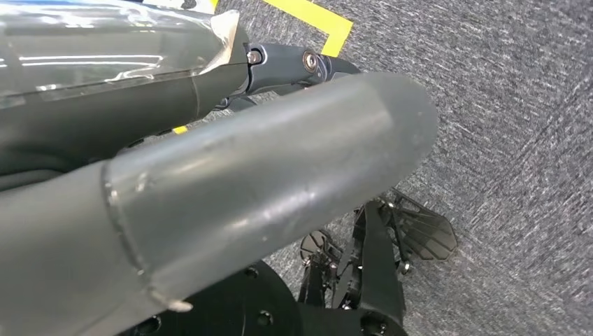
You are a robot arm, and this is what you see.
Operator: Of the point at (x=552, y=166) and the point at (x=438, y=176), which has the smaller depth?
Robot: the point at (x=552, y=166)
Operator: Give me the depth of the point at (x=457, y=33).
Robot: 257 mm
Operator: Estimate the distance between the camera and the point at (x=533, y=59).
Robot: 232 mm
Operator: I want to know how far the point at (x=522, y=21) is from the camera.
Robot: 232 mm
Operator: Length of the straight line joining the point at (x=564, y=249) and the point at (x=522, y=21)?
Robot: 183 mm
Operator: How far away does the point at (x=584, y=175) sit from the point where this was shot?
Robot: 226 mm
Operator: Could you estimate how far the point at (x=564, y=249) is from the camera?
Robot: 239 mm
